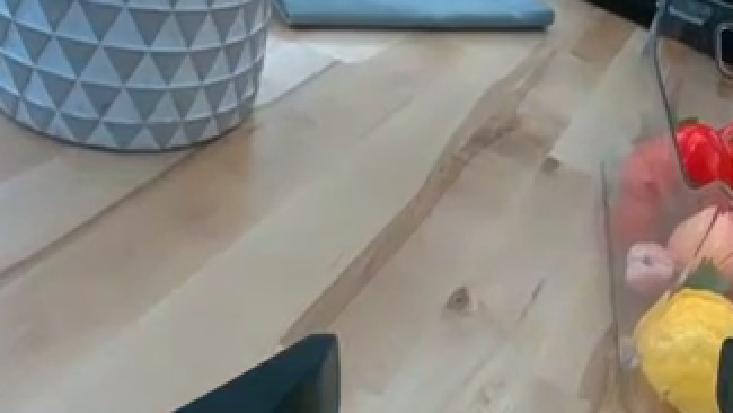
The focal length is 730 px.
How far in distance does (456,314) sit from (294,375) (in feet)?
0.568

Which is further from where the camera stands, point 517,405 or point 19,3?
point 19,3

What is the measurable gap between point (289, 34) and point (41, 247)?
0.177 metres

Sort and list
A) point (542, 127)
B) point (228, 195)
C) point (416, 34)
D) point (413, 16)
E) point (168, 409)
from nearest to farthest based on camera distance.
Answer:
point (168, 409)
point (228, 195)
point (542, 127)
point (416, 34)
point (413, 16)

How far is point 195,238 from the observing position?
10.46 inches

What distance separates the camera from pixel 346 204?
0.292m

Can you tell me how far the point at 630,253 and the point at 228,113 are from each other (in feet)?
0.598

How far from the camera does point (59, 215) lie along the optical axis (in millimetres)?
264

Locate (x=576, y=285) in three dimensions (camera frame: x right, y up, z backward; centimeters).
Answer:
(8.2, -3.1, -27.7)

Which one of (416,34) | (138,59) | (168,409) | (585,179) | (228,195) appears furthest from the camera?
(416,34)

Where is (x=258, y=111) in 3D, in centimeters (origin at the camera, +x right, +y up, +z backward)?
(-4.6, 4.1, -33.0)

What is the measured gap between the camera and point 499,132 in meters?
0.348

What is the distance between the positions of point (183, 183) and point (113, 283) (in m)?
0.054

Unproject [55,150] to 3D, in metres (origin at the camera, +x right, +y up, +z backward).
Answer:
(-0.114, 0.020, -0.290)

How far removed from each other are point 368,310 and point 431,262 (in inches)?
1.39

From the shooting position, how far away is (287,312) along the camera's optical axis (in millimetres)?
247

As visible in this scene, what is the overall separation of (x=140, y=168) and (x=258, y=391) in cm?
21.8

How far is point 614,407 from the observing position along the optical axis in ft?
0.773

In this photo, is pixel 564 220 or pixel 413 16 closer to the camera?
pixel 564 220

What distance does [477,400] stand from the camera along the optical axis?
0.757 feet

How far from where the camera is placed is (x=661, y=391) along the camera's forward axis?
0.247 metres

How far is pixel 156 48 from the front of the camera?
1.021ft

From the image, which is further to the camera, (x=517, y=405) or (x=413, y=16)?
(x=413, y=16)
